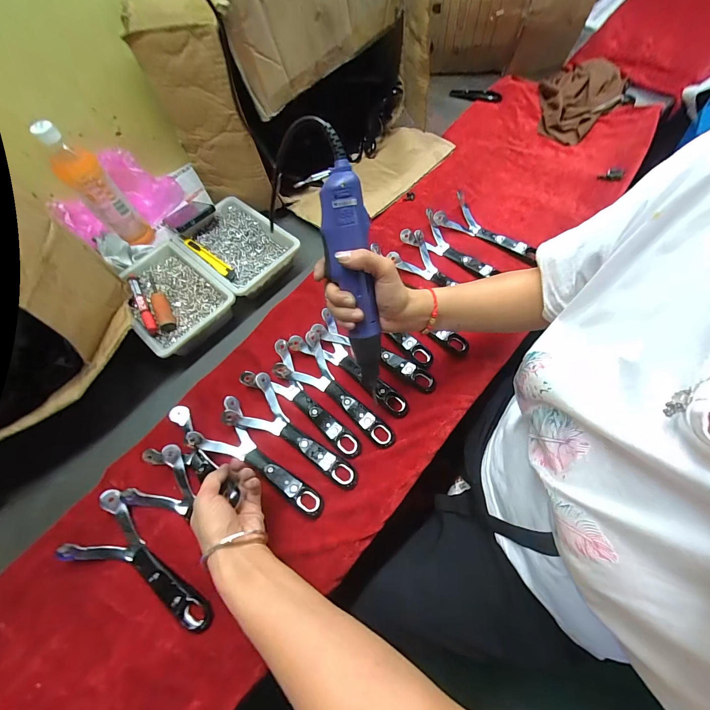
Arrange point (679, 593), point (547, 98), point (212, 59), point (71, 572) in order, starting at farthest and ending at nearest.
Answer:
point (547, 98), point (212, 59), point (71, 572), point (679, 593)

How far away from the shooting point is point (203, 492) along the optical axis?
13.08 inches

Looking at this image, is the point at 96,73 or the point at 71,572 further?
the point at 96,73

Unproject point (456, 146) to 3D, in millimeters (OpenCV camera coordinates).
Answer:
(218, -446, 695)

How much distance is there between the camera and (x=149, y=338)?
499 mm

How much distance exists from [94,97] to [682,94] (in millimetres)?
1231

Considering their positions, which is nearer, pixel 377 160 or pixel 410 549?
pixel 410 549

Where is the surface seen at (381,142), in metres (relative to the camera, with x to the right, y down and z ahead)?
(0.058, -0.465, 0.708)

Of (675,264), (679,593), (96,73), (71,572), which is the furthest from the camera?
(96,73)

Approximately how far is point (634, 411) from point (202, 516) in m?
0.359

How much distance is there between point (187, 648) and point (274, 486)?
0.612 ft

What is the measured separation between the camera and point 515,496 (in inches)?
15.26

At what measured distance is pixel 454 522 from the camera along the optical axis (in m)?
0.481

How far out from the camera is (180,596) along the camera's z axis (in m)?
0.375

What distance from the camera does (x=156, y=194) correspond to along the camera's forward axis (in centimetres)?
65.0

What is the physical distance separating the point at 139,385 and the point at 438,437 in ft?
1.512

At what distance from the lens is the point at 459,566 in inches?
17.09

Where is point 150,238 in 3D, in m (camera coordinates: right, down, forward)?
(-0.418, -0.237, 0.660)

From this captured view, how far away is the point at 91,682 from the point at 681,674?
0.529 metres

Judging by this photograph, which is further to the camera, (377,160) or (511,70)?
(511,70)

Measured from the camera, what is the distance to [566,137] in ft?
2.270

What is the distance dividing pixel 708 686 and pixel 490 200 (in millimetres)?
664

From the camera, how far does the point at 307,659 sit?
0.786 ft
